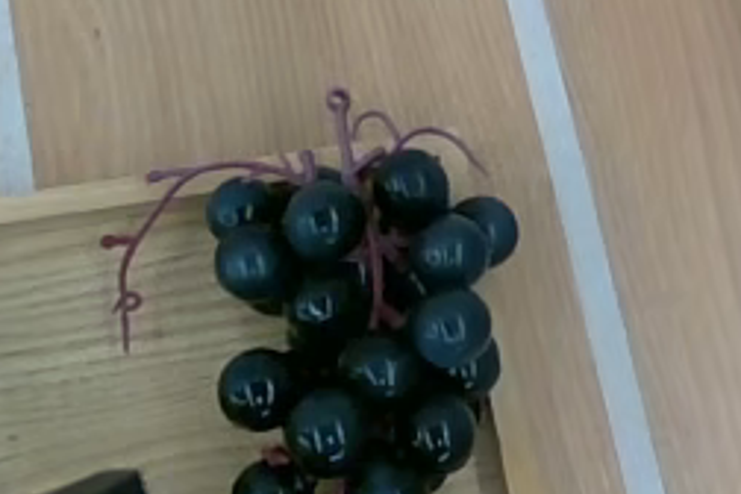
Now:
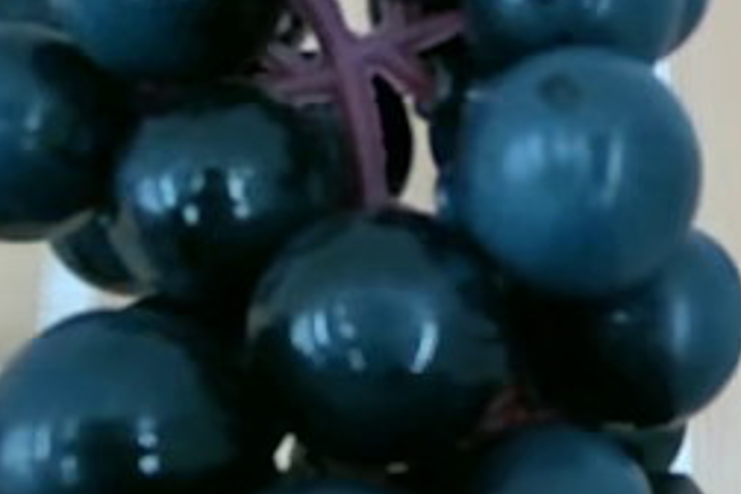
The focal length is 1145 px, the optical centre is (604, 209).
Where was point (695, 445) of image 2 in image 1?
[590, 163]
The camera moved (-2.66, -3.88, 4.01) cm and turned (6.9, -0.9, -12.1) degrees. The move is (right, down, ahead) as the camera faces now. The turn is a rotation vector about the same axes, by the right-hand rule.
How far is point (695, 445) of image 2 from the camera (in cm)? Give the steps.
Match in image 1: (590, 163)
Lens distortion: small
Corrected for the turn = (590, 163) rotated by (-6.9, 0.9, 12.1) degrees = (603, 300)
Shift in y = 300 - 445 = -145 px
Pixels from centre = 300 - 209 = 91 px
Depth = (focal length × move down - pixels from centre × move ahead) / shift = (1145 × (-3.88) - 91 × 4.01) / (-145) = (-4442.6 - 364.91) / (-145) = -4807.51 / (-145) = 33.2 cm
